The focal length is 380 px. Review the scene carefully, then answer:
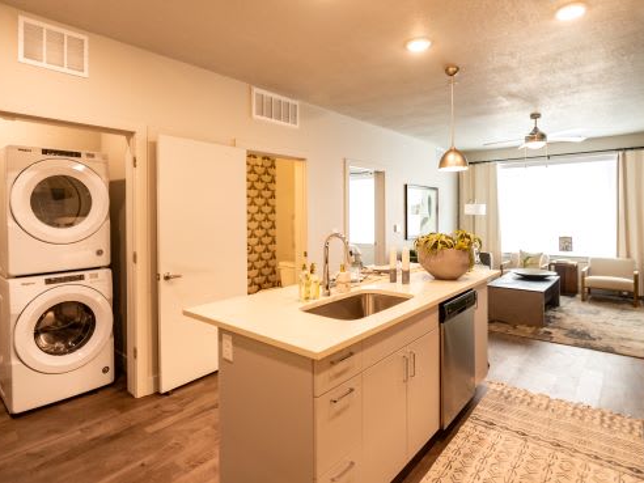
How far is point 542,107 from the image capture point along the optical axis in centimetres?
435

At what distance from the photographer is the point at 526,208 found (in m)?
7.06

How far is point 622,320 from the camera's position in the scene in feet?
15.6

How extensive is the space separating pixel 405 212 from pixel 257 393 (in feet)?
15.6

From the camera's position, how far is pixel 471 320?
259cm

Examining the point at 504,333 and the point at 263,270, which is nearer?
the point at 504,333

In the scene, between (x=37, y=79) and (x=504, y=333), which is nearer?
(x=37, y=79)

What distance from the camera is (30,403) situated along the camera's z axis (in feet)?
8.46

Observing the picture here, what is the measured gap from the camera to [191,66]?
309cm

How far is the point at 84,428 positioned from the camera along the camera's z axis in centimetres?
242

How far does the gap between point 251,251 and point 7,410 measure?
3.06 m

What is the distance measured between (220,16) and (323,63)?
97cm

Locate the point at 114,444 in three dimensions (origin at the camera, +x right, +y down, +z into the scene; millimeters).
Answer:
(-1242, 1215, 2258)

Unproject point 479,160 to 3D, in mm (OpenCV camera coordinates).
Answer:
(3140, -1614, 7512)

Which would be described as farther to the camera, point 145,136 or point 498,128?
point 498,128

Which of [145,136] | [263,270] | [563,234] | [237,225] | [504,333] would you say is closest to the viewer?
[145,136]

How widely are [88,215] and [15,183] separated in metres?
0.49

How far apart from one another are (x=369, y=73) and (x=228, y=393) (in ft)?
9.23

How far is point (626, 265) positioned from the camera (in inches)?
225

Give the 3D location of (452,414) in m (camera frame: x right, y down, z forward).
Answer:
(0.80, 1.07, 2.33)

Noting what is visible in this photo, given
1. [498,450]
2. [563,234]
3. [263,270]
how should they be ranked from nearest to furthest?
[498,450], [263,270], [563,234]

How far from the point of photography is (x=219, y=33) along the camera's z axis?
258 centimetres

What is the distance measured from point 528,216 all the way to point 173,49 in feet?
21.7
